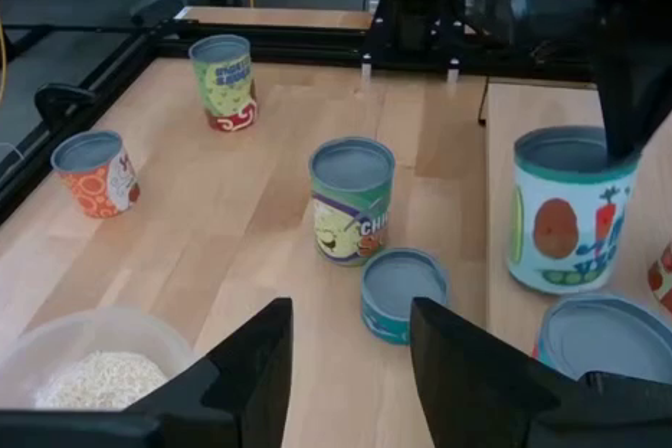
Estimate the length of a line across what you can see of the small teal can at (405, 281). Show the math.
Actual span ≈ 7.1 cm
Endpoints: (405, 248), (405, 343)
Span in pixels = 343 − 248 = 95 px
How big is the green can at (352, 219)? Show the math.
Actual span ≈ 10.3 cm
Endpoints: (352, 137), (352, 265)
Span in pixels = 265 − 137 = 128 px
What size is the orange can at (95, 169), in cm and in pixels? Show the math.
Actual span ≈ 8.2 cm
Endpoints: (78, 134), (118, 213)
Span in pixels = √((118 − 78)² + (213 − 134)²) = 89 px
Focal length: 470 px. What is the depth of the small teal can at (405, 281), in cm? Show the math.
Depth = focal length × actual span / span in pixels = 470 × 7.1 / 95 = 35.1 cm
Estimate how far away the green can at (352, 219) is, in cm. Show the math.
Depth = focal length × actual span / span in pixels = 470 × 10.3 / 128 = 37.8 cm
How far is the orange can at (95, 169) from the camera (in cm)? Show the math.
Depth = focal length × actual span / span in pixels = 470 × 8.2 / 89 = 43.3 cm
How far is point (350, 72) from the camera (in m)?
0.61
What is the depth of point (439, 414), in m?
0.09
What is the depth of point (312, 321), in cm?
35.6
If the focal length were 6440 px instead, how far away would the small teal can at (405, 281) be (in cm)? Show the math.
Depth = focal length × actual span / span in pixels = 6440 × 7.1 / 95 = 481.3 cm
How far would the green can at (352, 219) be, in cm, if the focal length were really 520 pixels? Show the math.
Depth = focal length × actual span / span in pixels = 520 × 10.3 / 128 = 41.8 cm
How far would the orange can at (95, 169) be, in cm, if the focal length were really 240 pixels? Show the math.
Depth = focal length × actual span / span in pixels = 240 × 8.2 / 89 = 22.1 cm
